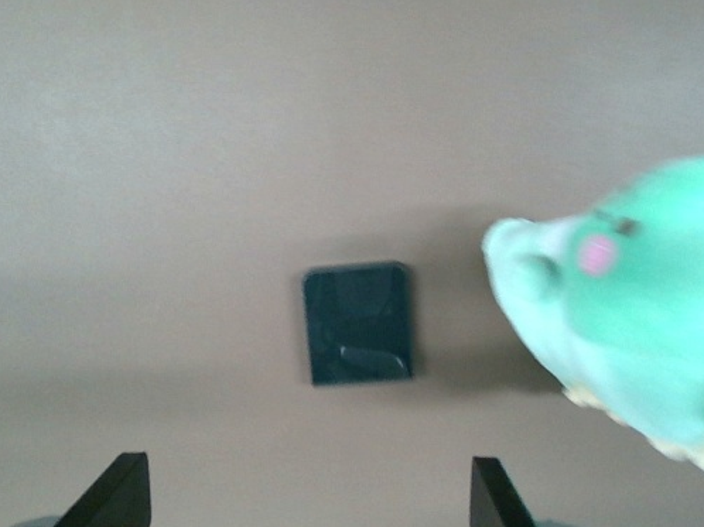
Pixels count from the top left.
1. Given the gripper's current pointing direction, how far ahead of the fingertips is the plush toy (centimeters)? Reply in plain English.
To be level with the plush toy, the gripper must still advance 5.2 cm.
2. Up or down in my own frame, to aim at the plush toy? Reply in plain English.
Going by the hand-eye camera, the hand must shift toward the plush toy up.
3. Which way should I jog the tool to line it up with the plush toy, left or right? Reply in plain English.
Horizontally, the plush toy is offset from the gripper to the right.
